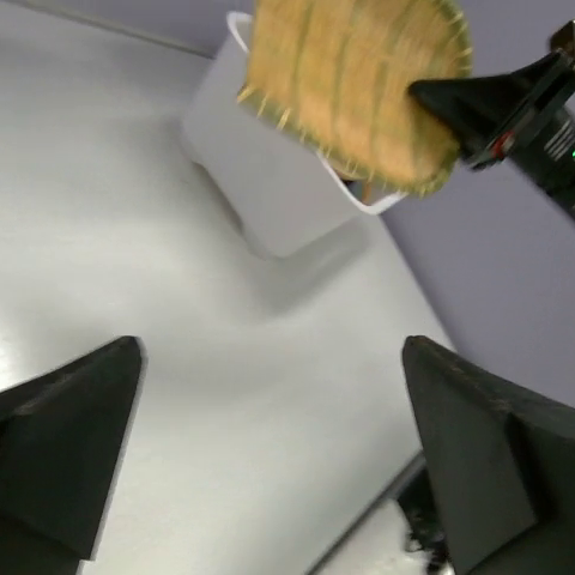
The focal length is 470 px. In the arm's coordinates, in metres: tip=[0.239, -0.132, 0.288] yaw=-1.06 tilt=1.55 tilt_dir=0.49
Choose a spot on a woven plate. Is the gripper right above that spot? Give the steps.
Woven plate: pixel (334, 65)
Where the gripper would land: (27, 508)
Gap right in the image ≈ 0.059 m
Gap up in the image ≈ 0.266 m
Image right, in the arm's axes = (cos(yaw), sin(yaw)) = (cos(-1.06), sin(-1.06)) = (0.489, -0.872)
Image up, in the arm's axes = (-sin(yaw), cos(yaw)) = (0.872, 0.489)
Move = gap right * image right + gap up * image up = 0.059 * (0.489, -0.872) + 0.266 * (0.872, 0.489) = (0.261, 0.079) m
Target = tip + move = (0.239, -0.132) + (0.261, 0.079) = (0.500, -0.053) m
Distance to move = sqrt(0.261^2 + 0.079^2) = 0.273 m
Lined up (within 0.02 m)? 0.273 >= 0.02, so no
